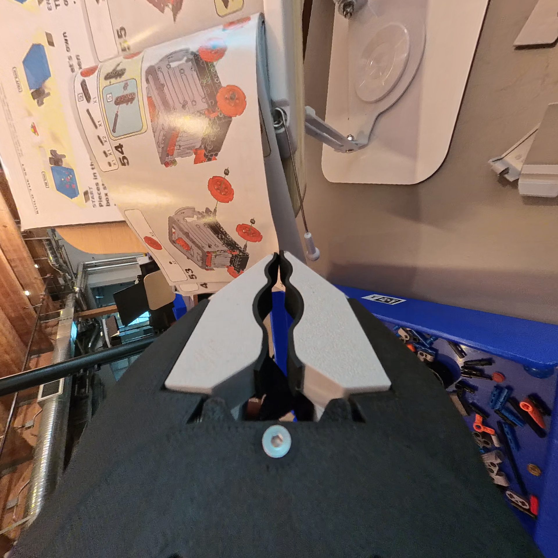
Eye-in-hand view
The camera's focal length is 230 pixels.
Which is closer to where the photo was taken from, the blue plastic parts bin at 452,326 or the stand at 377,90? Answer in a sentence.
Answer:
From the camera's viewpoint, the closer of the blue plastic parts bin at 452,326 and the stand at 377,90 is the blue plastic parts bin.
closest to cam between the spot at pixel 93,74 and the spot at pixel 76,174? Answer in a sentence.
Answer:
Between the spot at pixel 93,74 and the spot at pixel 76,174, the lens is nearest to the spot at pixel 93,74.
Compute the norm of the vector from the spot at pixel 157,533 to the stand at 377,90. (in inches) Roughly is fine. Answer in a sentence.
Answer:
The distance from the spot at pixel 157,533 to the stand at 377,90 is 14 inches.
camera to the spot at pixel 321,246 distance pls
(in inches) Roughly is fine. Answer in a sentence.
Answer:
In this image, the depth of the spot at pixel 321,246 is roughly 15 inches.
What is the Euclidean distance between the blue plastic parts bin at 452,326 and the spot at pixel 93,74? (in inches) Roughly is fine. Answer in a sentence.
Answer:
Taking depth into account, the blue plastic parts bin at 452,326 and the spot at pixel 93,74 are 11 inches apart.
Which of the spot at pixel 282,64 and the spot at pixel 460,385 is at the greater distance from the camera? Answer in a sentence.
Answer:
Between the spot at pixel 282,64 and the spot at pixel 460,385, the one lying at greater depth is the spot at pixel 460,385.
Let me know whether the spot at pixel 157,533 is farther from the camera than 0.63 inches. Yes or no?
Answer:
yes
